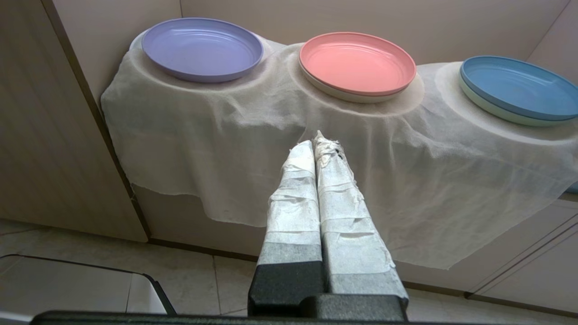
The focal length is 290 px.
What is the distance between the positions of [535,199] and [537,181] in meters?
0.041

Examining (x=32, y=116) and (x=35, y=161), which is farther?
(x=35, y=161)

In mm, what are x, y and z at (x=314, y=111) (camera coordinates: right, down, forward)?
(34, -79, 442)

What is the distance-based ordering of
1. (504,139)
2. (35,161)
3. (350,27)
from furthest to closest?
(350,27) → (35,161) → (504,139)

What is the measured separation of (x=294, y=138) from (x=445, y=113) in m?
0.246

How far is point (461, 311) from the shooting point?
0.749 meters

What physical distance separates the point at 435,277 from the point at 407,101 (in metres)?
0.499

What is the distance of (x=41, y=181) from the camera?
23.15 inches

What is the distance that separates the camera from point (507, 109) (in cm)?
45.3

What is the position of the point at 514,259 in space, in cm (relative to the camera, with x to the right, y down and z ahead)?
(48.1, 20.8, 62.6)

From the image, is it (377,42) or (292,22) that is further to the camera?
(292,22)

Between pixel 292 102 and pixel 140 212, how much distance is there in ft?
1.419

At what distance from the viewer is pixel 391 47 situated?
54.8 cm

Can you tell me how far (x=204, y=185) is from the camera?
505 millimetres

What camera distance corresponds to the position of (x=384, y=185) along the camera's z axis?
0.471m

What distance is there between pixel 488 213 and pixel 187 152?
0.525 m

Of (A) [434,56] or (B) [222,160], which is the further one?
(A) [434,56]

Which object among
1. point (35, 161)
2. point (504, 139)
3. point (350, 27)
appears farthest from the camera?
point (350, 27)

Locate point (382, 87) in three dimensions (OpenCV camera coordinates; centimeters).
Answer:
(14.2, -11.9, 45.6)

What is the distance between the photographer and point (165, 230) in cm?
70.3

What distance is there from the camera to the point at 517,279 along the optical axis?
674 mm

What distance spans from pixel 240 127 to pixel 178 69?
13.6 cm

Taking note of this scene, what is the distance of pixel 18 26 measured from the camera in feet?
1.144
